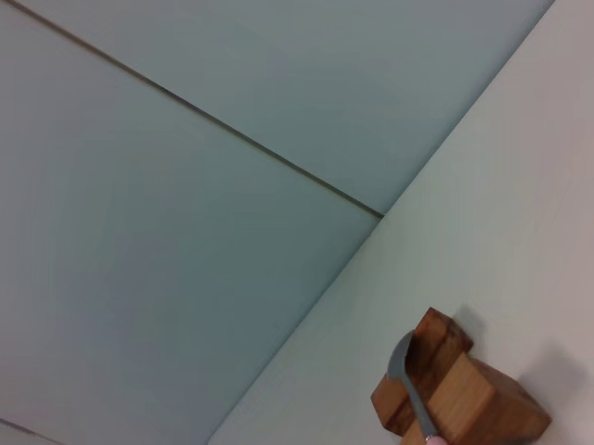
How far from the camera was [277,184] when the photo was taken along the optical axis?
0.451 meters

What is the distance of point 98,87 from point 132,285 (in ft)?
0.572

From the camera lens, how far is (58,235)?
1.540ft

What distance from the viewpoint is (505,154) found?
0.344 m

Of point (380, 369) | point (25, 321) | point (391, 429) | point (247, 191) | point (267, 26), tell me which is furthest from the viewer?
point (25, 321)

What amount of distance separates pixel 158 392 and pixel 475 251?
0.372 meters

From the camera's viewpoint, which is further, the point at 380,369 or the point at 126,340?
the point at 126,340

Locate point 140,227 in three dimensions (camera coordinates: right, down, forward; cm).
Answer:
(-13.5, 0.3, 46.7)

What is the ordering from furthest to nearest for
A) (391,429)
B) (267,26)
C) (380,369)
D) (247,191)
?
(247,191) → (267,26) → (380,369) → (391,429)

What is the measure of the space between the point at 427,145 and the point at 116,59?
24.0 centimetres

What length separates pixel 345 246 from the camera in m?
0.481

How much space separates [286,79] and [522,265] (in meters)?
0.222

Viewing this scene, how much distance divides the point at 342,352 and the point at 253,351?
0.496ft

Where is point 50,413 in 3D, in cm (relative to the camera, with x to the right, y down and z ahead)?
(-25.5, 19.2, 57.2)

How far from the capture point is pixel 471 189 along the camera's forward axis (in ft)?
1.176

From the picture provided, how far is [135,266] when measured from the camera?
0.485 m

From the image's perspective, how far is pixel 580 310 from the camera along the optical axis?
0.741 ft

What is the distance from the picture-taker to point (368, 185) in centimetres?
45.6

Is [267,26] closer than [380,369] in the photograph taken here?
No

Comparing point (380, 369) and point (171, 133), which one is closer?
point (380, 369)

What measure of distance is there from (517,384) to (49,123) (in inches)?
14.34

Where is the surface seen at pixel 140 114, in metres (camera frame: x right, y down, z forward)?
(-0.121, -0.082, 0.421)

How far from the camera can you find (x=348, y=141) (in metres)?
0.437
